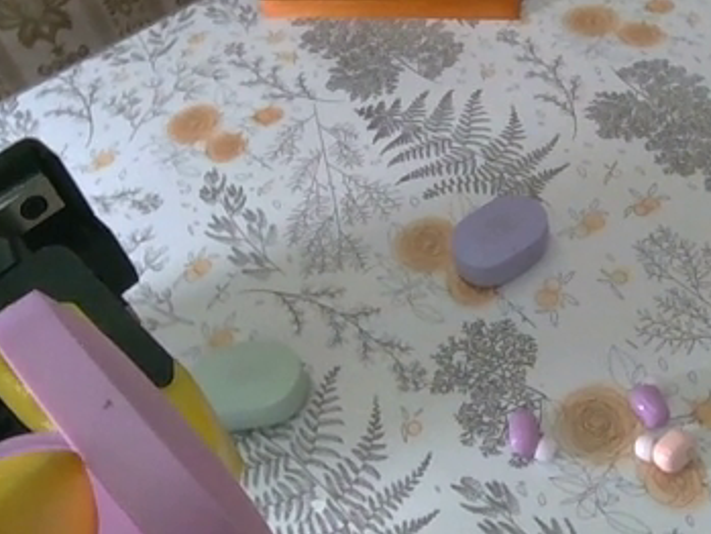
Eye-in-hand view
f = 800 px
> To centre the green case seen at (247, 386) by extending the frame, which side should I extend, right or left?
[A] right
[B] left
B
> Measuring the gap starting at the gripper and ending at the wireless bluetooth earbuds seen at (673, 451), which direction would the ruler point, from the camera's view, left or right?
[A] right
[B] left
A
